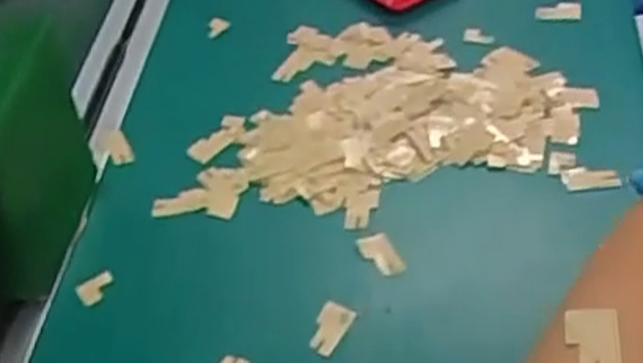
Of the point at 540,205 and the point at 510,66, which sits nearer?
the point at 540,205

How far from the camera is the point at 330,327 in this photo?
45.2 centimetres

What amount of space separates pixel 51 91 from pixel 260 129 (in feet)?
0.417

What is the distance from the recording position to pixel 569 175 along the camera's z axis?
0.510m

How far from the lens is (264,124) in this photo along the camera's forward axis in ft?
1.829

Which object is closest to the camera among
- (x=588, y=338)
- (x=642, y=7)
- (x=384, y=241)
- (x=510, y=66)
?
(x=588, y=338)

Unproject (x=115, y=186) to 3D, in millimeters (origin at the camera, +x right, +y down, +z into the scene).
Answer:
(-115, 3, 535)

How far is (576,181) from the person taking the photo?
0.509 metres

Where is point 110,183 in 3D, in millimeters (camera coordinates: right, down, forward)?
(-118, 1, 536)

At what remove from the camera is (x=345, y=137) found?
54.7 centimetres

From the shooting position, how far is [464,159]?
0.528 m

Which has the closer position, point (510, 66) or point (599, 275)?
point (599, 275)

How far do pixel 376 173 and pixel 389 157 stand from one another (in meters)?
0.013

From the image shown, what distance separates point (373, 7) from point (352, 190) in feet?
0.558

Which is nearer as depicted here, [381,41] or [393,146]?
[393,146]

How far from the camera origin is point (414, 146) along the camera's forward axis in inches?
21.12

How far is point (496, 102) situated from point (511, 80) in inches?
0.88

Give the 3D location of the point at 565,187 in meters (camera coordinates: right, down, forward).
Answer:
(0.125, 0.003, 0.508)

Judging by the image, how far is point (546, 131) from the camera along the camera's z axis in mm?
538

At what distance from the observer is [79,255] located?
1.655ft

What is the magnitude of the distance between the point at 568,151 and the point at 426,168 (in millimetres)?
76

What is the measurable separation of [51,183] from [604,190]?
280 millimetres

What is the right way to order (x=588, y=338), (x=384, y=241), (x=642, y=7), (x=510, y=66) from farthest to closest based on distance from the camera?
1. (x=642, y=7)
2. (x=510, y=66)
3. (x=384, y=241)
4. (x=588, y=338)
